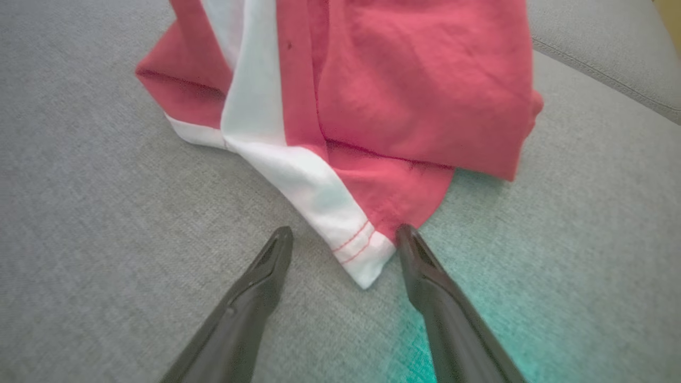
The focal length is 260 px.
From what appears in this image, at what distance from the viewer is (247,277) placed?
7.9 centimetres

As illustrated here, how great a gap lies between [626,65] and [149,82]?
0.577 m

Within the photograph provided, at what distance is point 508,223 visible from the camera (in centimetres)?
11.4

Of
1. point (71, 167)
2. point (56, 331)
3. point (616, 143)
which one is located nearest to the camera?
point (56, 331)

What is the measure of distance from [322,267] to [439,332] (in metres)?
0.046

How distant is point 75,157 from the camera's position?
0.385ft

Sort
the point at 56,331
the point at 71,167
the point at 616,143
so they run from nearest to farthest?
1. the point at 56,331
2. the point at 71,167
3. the point at 616,143

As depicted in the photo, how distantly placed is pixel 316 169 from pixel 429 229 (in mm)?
53

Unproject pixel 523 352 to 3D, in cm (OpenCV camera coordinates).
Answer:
(6.3, 4.8, 8.8)

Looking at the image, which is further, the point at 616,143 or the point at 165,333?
the point at 616,143

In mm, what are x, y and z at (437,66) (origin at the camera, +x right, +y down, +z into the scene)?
(36, -54, 96)

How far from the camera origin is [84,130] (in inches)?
4.91

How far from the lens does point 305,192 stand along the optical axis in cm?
9.6

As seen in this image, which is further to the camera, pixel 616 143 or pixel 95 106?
pixel 616 143

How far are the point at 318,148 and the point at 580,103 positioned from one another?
0.671ft

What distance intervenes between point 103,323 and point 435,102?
14.3cm

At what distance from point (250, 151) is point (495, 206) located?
108 millimetres

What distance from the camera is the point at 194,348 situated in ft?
0.189

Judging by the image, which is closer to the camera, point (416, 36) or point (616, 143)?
point (416, 36)

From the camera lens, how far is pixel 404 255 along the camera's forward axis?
9.0cm

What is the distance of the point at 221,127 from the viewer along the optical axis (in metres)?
0.102

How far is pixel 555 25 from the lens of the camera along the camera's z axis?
1.238 ft

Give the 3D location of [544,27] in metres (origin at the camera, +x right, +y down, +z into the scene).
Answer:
(0.306, -0.280, 0.377)
